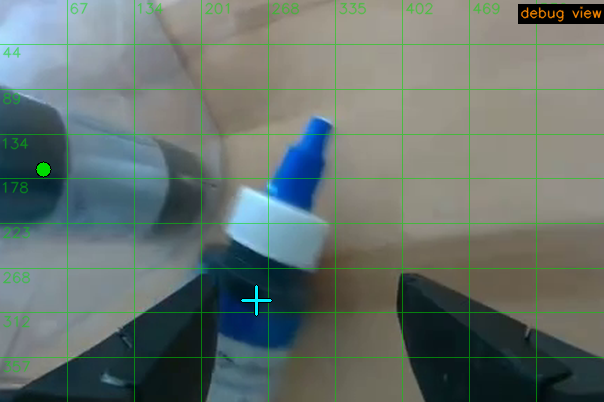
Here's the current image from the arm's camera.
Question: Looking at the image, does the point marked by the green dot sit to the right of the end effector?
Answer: No.

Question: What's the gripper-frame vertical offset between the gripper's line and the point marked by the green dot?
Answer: 3.0 centimeters up in the tool frame.

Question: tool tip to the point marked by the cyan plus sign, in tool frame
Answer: That's 1.6 centimeters to the left, 0.6 centimeters down and 0.9 centimeters forward.

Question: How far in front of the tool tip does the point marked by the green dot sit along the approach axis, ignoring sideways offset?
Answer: 1.1 centimeters ahead.

